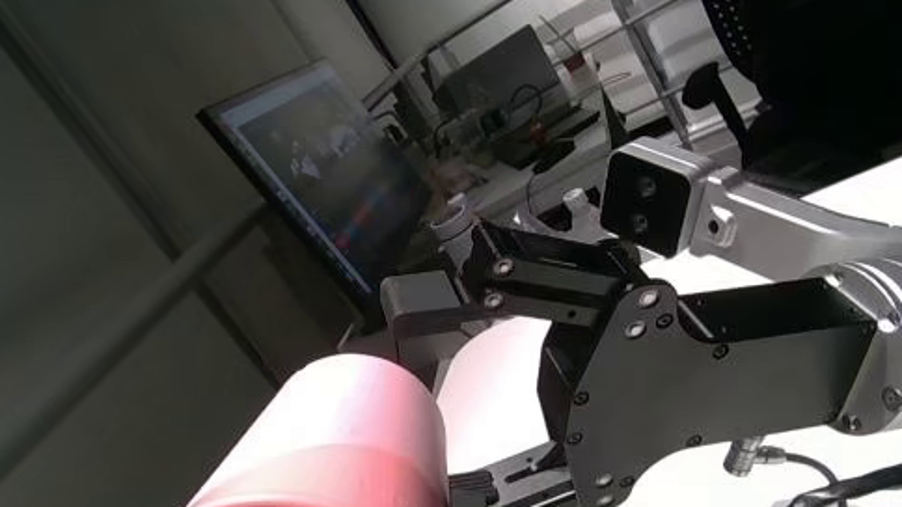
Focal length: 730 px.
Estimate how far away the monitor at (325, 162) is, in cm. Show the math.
Real size ≈ 35.8 cm
Edge pixels: (259, 86), (402, 250)
Apparent size = √((402 − 259)² + (250 − 86)²) = 218 px
Distance = focal length × real size / apparent size = 730 × 35.8 / 218 = 119.9 cm
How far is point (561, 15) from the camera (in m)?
2.879
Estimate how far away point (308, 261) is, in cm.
139.2
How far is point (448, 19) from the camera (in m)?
3.008
